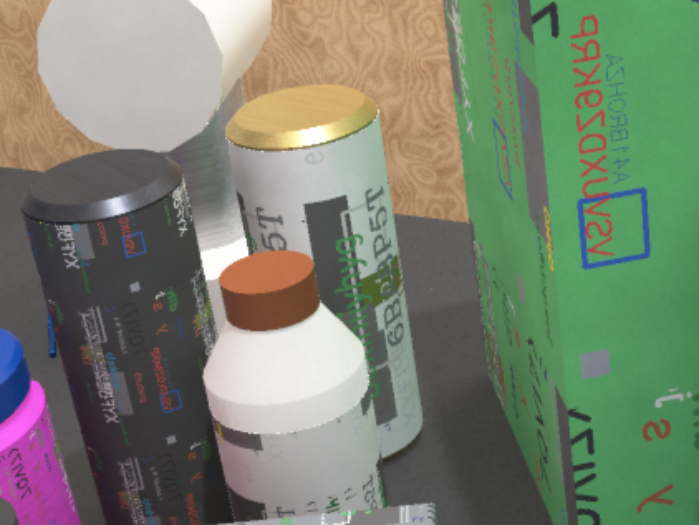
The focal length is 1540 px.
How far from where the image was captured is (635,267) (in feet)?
1.428

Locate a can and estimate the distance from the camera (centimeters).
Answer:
[335,219], 52.2 centimeters

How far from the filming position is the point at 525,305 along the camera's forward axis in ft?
1.617

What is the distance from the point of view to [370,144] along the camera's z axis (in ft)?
1.715

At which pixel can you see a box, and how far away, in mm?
(607, 194), 425 mm

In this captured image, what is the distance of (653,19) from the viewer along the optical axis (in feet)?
1.332

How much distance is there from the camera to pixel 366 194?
20.69 inches

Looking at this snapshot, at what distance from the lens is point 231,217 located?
2.230ft

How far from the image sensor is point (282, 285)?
1.545 ft
